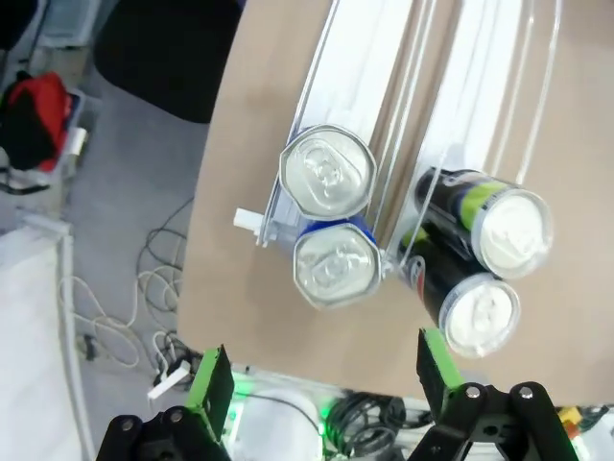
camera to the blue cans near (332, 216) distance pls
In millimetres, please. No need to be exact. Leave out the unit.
189

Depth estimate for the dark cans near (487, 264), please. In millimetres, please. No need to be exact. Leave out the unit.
189

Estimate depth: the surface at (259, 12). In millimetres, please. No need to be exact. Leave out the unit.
284

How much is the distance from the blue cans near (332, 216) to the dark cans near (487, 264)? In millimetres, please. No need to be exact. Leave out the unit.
98

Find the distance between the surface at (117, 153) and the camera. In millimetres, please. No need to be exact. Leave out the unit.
1189

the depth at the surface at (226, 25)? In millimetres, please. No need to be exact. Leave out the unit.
710

